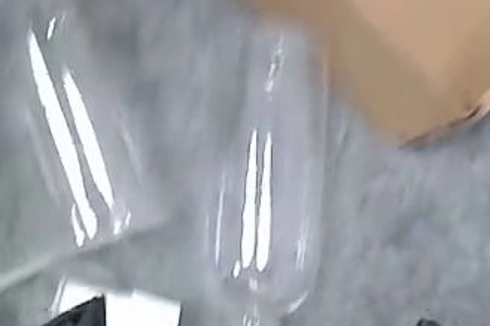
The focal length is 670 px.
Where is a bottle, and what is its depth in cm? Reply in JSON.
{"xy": [264, 207], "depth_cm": 25.0}
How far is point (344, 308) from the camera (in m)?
0.251
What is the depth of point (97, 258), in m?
0.237
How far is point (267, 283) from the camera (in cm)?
24.7
